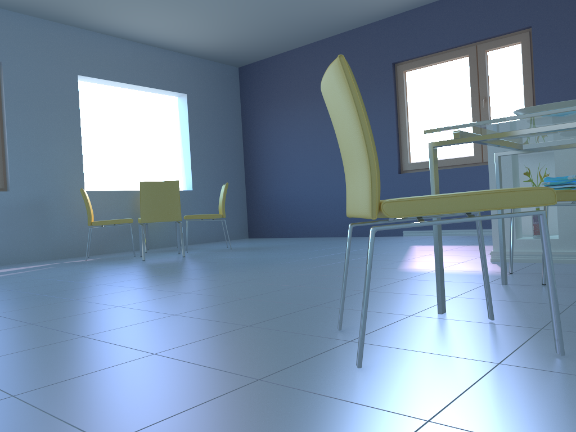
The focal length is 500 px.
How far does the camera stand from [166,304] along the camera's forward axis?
2.09 meters

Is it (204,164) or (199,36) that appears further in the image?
(204,164)

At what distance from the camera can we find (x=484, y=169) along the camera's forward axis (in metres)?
5.05

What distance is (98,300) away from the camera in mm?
2297

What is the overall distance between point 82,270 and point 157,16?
291cm

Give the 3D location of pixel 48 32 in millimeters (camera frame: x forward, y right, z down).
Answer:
(5209, -2505, -1918)

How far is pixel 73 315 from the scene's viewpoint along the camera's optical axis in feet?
6.41

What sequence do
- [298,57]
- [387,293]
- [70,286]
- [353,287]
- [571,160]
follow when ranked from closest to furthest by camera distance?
[387,293], [353,287], [571,160], [70,286], [298,57]

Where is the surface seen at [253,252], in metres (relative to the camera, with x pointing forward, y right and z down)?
(4.63, -0.32, 0.34)

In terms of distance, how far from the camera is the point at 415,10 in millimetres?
5462

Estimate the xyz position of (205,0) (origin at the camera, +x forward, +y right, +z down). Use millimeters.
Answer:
(4965, -820, -2142)

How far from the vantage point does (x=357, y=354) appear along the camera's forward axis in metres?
1.12

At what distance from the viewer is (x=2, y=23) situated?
488cm

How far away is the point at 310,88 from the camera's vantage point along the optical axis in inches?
254

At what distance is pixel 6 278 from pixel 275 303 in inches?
98.5

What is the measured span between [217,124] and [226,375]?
611 centimetres

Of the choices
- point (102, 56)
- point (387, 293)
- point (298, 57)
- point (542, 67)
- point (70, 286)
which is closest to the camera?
point (387, 293)

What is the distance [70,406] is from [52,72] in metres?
5.07

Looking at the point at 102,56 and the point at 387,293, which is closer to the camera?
the point at 387,293

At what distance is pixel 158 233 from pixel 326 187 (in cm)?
217

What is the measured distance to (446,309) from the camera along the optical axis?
1.68 metres

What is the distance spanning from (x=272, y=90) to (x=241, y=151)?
0.99 m

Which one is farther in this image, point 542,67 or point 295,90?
point 295,90
